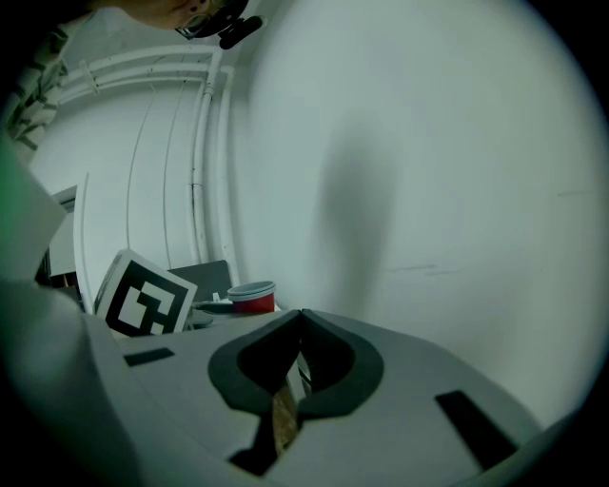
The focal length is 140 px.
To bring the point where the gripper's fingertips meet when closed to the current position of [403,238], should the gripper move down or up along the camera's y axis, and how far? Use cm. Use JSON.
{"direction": "up", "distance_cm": 6.5}

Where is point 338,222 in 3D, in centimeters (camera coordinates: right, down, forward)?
(10.4, -6.3, 40.7)

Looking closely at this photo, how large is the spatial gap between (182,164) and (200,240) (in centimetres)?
61.1

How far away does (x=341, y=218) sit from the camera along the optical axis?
39.6cm

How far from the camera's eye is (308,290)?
59.4cm

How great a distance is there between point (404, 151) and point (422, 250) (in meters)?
0.195

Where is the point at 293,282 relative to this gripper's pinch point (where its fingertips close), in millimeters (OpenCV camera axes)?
(-35, 138, 593)

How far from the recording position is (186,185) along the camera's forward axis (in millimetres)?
788

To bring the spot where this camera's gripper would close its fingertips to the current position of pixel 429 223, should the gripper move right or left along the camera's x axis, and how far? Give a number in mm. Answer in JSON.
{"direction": "right", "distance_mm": 237}

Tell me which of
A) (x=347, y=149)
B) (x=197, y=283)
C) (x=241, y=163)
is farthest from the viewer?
(x=241, y=163)

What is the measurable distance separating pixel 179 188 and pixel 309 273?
3.488 feet

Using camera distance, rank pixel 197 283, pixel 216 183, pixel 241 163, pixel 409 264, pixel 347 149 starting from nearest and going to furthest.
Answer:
pixel 409 264 → pixel 347 149 → pixel 197 283 → pixel 216 183 → pixel 241 163

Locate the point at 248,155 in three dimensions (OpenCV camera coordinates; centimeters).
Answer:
(-45.0, -75.2, 108.3)

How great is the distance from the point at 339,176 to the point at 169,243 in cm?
109.1

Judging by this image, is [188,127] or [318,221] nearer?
[318,221]

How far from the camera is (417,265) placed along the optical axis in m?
0.240

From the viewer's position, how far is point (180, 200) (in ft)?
2.692

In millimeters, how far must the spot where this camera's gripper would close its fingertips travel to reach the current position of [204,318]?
106

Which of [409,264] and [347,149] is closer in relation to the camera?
[409,264]

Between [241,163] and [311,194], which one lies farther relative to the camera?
[241,163]

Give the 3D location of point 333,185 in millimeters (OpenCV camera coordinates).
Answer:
(91, -168, 398)

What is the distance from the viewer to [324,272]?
0.491 m

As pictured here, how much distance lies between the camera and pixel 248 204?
1.086 m

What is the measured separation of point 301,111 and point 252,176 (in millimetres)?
711

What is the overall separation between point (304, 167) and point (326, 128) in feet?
0.523

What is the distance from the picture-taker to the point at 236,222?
3.401 feet

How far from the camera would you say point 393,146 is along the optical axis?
235 mm
